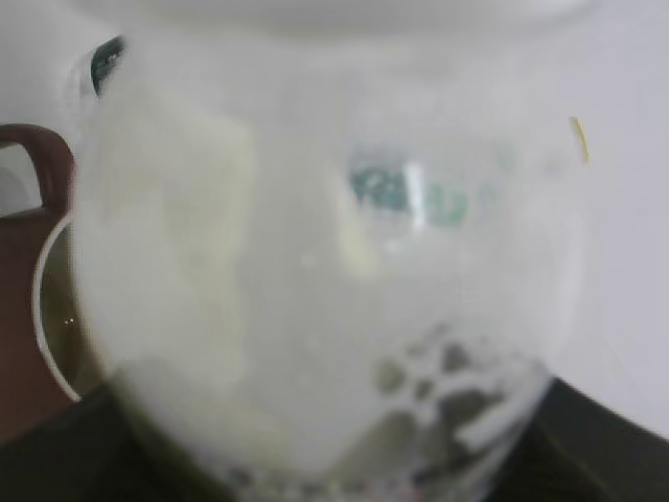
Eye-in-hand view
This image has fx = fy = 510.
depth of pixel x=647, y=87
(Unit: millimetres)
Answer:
Its depth is about 311 millimetres.
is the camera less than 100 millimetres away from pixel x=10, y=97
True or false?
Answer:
false
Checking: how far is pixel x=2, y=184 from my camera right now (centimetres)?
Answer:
The depth is 21.4 centimetres.
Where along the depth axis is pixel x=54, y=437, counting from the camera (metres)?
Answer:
Its depth is about 0.068 metres.
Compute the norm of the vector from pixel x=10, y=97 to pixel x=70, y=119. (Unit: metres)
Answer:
Straight line: 0.032 metres.
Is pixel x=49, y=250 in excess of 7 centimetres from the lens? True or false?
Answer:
true
